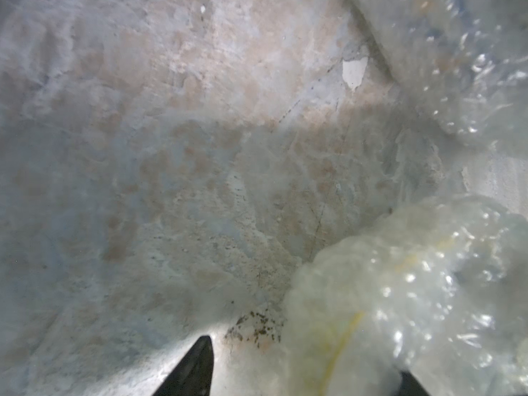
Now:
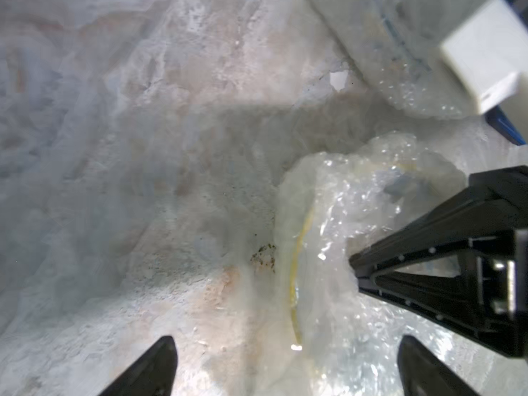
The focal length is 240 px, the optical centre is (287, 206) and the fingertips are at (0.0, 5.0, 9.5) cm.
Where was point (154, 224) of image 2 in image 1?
[69, 310]
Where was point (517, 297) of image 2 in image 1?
out of view
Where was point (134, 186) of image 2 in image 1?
[28, 253]
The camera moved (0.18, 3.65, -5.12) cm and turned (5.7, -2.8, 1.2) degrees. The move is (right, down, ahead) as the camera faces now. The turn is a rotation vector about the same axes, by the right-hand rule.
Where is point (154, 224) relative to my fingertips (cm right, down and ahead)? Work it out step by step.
Match in image 1: (69, 310)
Lens distortion: small
Without the rotation = (69, 310) rotated by (-5.7, 2.8, -1.2) degrees = (82, 339)
Parallax in y = 339 - 224 = 115 px
Pixels from centre = 339 - 206 = 133 px
Depth = (focal length * move down - pixels from centre * move ahead) / parallax = (240 * 3.65 - 133 * (-5.12)) / 115 = (876 - (-680.96)) / 115 = 1556.96 / 115 = 13.5 cm
Right of the camera = (x - centre x) * depth / focal length = (154 - 287) * 13.5 / 240 = -7.5 cm
Down from the camera = (y - centre y) * depth / focal length = (224 - 206) * 13.5 / 240 = 1.0 cm
From the fingertips = (right, down, depth) - fingertips = (-7.5, 1.0, 13.5) - (0.0, 5.0, 9.5) = (-7.5, -4.0, 4.0) cm
Would the fingertips close on that exact spot? no
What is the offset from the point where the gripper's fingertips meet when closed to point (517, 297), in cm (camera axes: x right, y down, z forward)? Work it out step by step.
Match in image 1: out of view, so can't triangulate
Depth by eye ≈ 10.0 cm
Right of the camera ≈ 9.6 cm
Down from the camera ≈ 3.6 cm
From the fingertips = (right, down, depth) - fingertips = (9.6, 3.6, 10.0) - (0.0, 5.0, 9.5) = (9.6, -1.4, 0.5) cm
Would the fingertips close on that exact spot? no
